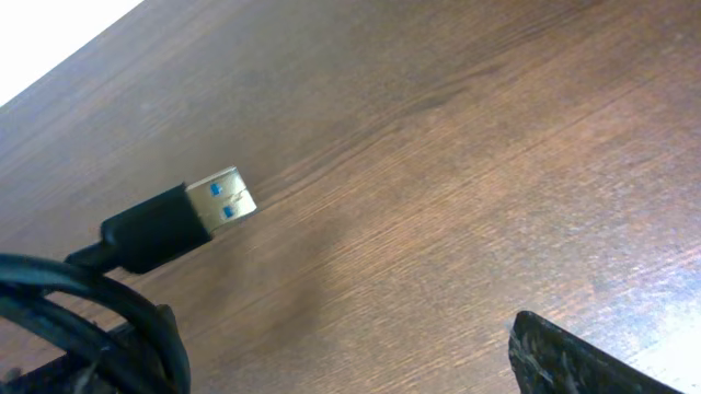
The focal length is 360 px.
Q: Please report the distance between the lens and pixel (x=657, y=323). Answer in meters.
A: 0.213 m
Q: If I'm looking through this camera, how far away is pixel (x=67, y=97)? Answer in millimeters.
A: 499 mm
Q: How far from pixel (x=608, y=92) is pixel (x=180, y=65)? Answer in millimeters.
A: 451 mm
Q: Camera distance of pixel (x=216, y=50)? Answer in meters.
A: 0.428 m
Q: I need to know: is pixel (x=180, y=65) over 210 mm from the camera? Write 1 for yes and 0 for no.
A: 1
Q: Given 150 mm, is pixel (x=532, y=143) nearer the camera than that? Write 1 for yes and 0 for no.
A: 0
